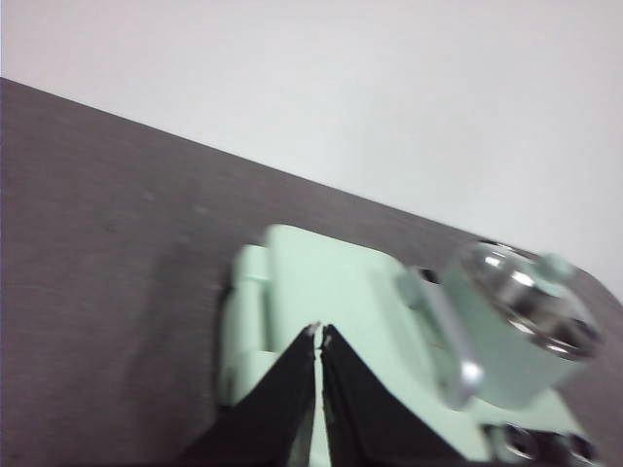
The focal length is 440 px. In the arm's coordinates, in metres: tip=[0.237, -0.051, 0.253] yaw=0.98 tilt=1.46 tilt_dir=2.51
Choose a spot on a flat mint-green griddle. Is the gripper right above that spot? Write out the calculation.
Flat mint-green griddle: at (321, 303)
Where the gripper would land: below the picture
Gap right in the picture: about 0.057 m
Gap up in the picture: about 0.211 m
Picture right, in the arm's axes = (cos(yaw), sin(yaw)) = (cos(0.98), sin(0.98)) = (0.557, 0.830)
Picture up, in the arm's axes = (-sin(yaw), cos(yaw)) = (-0.830, 0.557)
Move = gap right * picture right + gap up * picture up = 0.057 * (0.557, 0.830) + 0.211 * (-0.830, 0.557) = (-0.143, 0.165) m
Target = tip + move = (0.237, -0.051) + (-0.143, 0.165) = (0.094, 0.114) m
Distance to move = sqrt((-0.143)^2 + 0.165^2) = 0.218 m
Lined up (within 0.02 m)? 0.218 >= 0.02, so no
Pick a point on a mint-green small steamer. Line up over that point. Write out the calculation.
Mint-green small steamer: at (506, 336)
Where the gripper would land: below the picture
Gap right in the picture: about 0.219 m
Gap up in the picture: about 0.210 m
Picture right, in the arm's axes = (cos(yaw), sin(yaw)) = (cos(0.98), sin(0.98)) = (0.557, 0.830)
Picture up, in the arm's axes = (-sin(yaw), cos(yaw)) = (-0.830, 0.557)
Move = gap right * picture right + gap up * picture up = 0.219 * (0.557, 0.830) + 0.210 * (-0.830, 0.557) = (-0.052, 0.299) m
Target = tip + move = (0.237, -0.051) + (-0.052, 0.299) = (0.185, 0.248) m
Distance to move = sqrt((-0.052)^2 + 0.299^2) = 0.303 m
Lined up before moving (within 0.02 m)? 0.303 >= 0.02, so no
